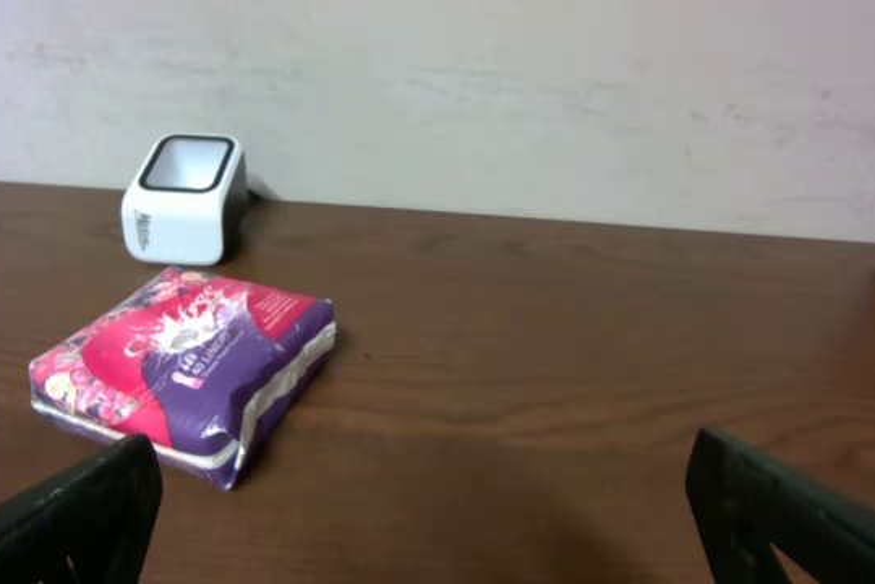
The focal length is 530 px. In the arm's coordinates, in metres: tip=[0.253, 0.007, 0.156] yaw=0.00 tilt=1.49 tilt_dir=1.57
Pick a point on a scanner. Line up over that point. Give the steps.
Scanner: pixel (187, 198)
Where the gripper would land: below the picture
Gap right in the picture ~ -0.194 m
Gap up in the picture ~ 0.359 m
Picture right, in the arm's axes = (cos(yaw), sin(yaw)) = (cos(0.00), sin(0.00)) = (1.000, 0.000)
Picture up, in the arm's axes = (-sin(yaw), cos(yaw)) = (0.000, 1.000)
Move = gap right * picture right + gap up * picture up = -0.194 * (1.000, 0.000) + 0.359 * (0.000, 1.000) = (-0.194, 0.359) m
Target = tip + move = (0.253, 0.007) + (-0.194, 0.359) = (0.059, 0.366) m
Length of the move = sqrt((-0.194)**2 + 0.359**2) = 0.408 m
Already lined up (within 0.02 m)? 0.408 >= 0.02, so no
